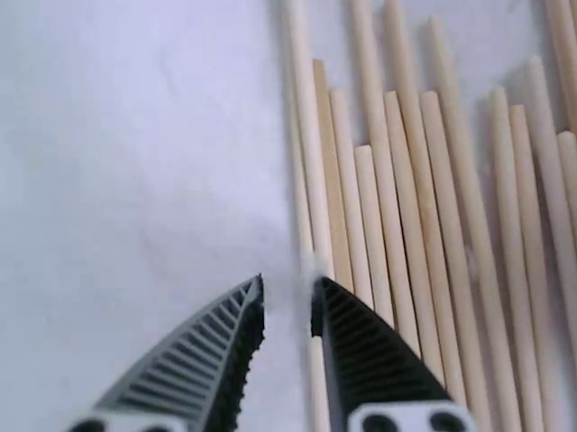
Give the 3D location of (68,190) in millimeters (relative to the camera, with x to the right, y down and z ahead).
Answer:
(-76, -9, 141)

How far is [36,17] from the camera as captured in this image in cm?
13.3

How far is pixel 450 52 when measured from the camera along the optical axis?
125 mm

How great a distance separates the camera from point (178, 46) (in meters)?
0.131

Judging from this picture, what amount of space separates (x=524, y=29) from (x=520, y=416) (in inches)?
5.03

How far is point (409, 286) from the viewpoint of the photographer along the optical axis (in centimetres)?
13.7

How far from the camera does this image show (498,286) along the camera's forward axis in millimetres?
134

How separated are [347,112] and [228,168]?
43 millimetres

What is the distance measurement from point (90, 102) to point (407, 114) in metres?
0.103

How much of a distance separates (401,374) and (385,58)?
92 millimetres

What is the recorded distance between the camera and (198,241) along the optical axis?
0.459 ft

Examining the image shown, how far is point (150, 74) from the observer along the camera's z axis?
0.133 m

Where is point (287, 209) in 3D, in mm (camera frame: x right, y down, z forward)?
(-1, -3, 136)

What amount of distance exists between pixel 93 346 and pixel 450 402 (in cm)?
12.5

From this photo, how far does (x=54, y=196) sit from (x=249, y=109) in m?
0.074

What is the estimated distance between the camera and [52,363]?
0.493 ft

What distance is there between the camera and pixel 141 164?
13.7cm

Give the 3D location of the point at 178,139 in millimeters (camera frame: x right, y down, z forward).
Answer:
(-37, -26, 135)
